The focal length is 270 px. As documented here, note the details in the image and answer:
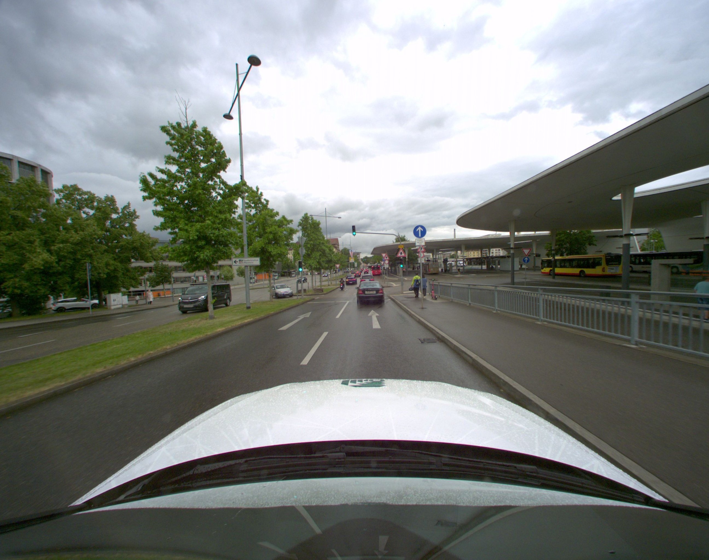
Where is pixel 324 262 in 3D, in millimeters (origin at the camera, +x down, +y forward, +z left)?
(-2216, 37015, 4928)

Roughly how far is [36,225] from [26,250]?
6.55ft

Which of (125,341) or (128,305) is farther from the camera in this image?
(128,305)

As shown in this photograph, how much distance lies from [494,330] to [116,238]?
33.7 meters

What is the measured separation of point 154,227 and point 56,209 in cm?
2015

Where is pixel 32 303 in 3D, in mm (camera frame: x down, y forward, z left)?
(2291, 24215, 29857)

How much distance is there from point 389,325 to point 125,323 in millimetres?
15822

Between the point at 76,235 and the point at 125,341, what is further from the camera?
the point at 76,235

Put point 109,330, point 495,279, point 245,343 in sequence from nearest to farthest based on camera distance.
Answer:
point 245,343
point 109,330
point 495,279

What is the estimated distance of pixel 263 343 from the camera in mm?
6604

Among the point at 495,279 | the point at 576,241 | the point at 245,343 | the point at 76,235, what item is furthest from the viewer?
the point at 576,241

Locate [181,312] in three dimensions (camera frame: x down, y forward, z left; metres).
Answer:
(2.51, 20.06, 13.45)

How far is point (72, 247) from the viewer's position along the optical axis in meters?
19.5

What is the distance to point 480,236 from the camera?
54162 mm

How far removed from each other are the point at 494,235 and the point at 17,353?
196 feet

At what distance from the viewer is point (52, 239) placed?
20.3m

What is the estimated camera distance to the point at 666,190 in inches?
756

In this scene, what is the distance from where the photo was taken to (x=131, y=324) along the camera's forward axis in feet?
45.4

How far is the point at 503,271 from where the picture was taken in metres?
59.6

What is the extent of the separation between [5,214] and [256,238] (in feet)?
55.9

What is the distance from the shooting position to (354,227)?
22690mm

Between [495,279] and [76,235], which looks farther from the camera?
[495,279]

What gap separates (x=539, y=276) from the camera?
40.0 meters
